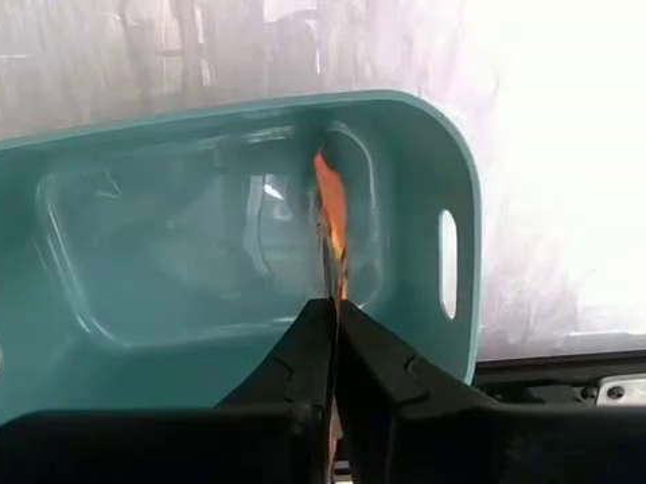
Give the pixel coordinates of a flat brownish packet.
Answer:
[330, 221]

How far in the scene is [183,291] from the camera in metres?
0.238

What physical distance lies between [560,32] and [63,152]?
239 mm

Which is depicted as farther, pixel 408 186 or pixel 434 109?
pixel 408 186

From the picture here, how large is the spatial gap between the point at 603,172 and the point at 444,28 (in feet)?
0.378

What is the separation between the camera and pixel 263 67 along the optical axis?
202mm

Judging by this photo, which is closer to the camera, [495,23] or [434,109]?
[434,109]

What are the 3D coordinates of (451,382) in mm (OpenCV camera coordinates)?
(19, 21, 67)

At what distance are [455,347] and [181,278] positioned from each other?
14.4 centimetres

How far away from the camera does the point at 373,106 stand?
0.142 meters

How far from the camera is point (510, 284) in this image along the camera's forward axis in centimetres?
26.0

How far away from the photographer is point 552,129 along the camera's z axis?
227mm

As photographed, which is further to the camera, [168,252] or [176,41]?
[168,252]

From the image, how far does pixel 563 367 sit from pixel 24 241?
311mm

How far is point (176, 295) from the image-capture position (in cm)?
23.9

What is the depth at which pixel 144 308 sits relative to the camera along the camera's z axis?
0.239 m

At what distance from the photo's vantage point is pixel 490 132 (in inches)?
8.83

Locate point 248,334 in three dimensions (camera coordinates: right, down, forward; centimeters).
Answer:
(-4.3, 5.3, 25.0)
